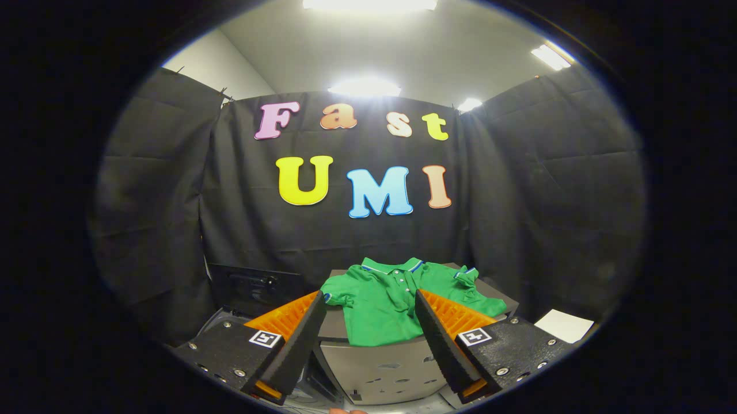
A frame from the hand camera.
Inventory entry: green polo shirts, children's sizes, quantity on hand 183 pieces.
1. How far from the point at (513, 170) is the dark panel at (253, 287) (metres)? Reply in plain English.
Around 1.352 m, point to point.
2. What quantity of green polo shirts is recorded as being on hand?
183 pieces
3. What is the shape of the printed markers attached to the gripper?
The printed markers are square.
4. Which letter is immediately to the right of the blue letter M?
The letter I
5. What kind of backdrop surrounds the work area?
Black fabric curtains
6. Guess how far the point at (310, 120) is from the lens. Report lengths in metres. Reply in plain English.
The camera is 1.004 m from the point at (310, 120).
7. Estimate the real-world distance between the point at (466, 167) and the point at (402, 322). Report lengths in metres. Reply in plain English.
approx 1.220 m
